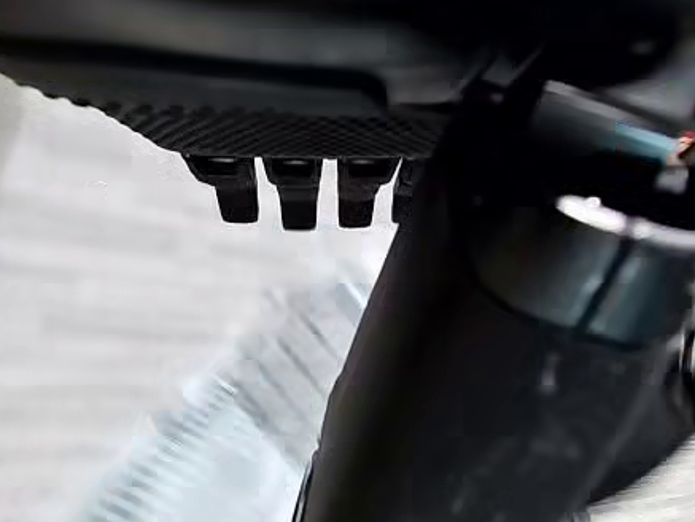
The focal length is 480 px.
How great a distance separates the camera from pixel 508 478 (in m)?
0.061

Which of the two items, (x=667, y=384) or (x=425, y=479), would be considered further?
(x=667, y=384)

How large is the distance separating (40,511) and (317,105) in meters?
0.825

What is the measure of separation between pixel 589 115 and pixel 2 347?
1.009m

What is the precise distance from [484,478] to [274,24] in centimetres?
6.1

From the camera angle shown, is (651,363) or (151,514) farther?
(151,514)

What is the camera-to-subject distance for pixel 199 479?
78.3cm

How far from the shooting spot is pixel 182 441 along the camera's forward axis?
2.700ft

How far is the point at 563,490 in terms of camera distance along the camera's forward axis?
0.203ft

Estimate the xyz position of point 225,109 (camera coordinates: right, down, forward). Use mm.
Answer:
(-17, -22, 69)

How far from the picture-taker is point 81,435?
76.4 cm

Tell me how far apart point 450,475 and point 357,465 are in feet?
0.045

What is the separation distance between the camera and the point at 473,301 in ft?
0.176

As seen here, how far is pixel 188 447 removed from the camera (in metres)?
0.816

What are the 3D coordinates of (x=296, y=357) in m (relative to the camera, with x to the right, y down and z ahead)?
(-0.117, 0.219, 1.089)

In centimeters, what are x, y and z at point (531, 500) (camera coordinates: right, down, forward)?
(2.4, 3.1, 6.3)

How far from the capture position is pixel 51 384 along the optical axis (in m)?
0.808

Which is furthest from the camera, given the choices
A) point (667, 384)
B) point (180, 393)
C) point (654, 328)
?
point (180, 393)

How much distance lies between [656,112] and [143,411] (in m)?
0.919

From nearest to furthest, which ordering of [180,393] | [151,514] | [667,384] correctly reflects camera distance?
[667,384]
[151,514]
[180,393]

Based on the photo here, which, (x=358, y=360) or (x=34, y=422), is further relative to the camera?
(x=34, y=422)

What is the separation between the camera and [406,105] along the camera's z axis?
0.066 m

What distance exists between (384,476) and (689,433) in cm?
23.4
